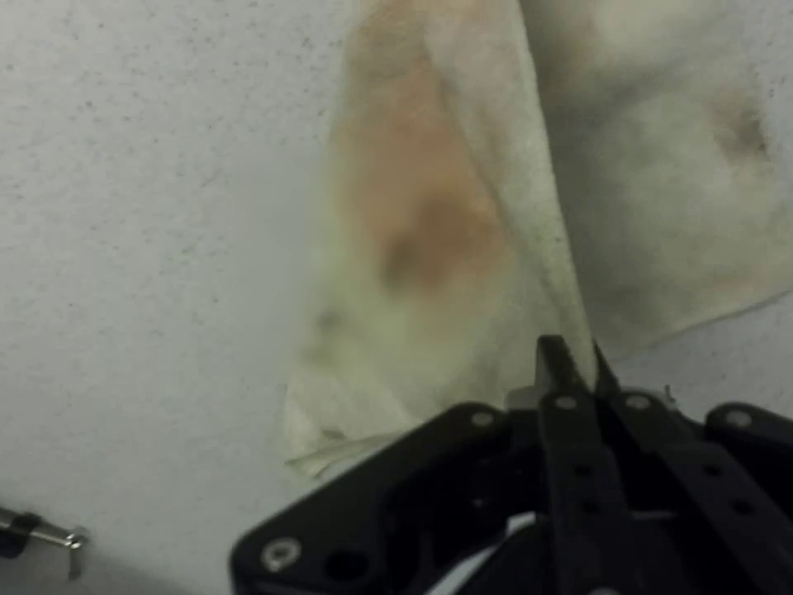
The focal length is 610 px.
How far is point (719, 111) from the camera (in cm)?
23.7
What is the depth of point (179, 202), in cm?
28.7
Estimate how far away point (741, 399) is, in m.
0.294
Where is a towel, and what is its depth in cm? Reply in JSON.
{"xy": [624, 166], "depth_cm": 25.1}
